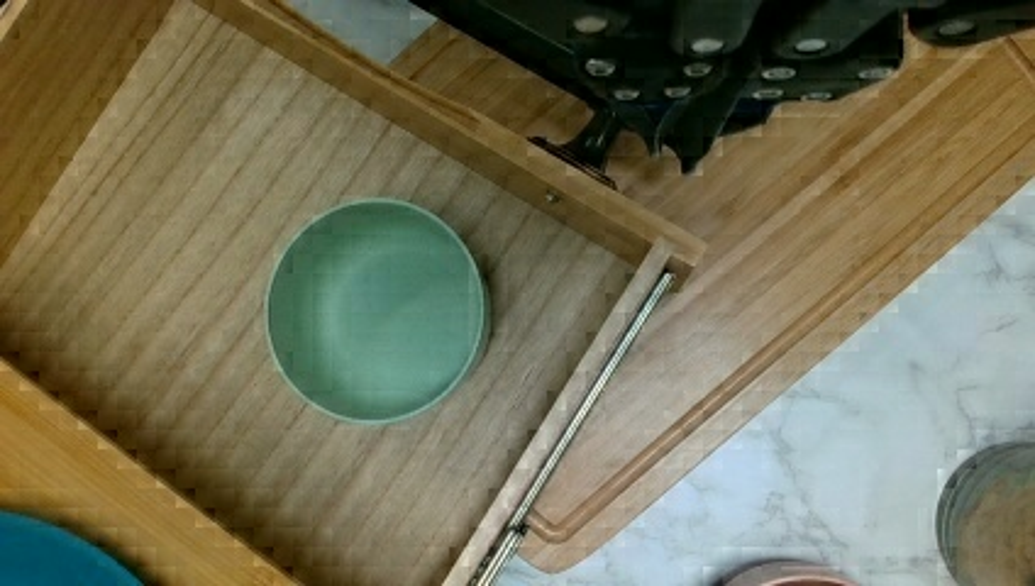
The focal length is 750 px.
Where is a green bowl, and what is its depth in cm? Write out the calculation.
Position in the image: (377, 313)
Edge pixels: (299, 235), (451, 386)
Apparent size = sqrt((451 - 299)^2 + (386 - 235)^2) = 214 px
True size: about 11.3 cm
Distance = focal length * true size / apparent size = 750 * 11.3 / 214 = 39.6 cm
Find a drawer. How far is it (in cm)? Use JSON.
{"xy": [184, 184], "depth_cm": 45.0}
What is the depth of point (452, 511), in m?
0.41
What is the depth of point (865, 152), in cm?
42.2
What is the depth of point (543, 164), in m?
0.34
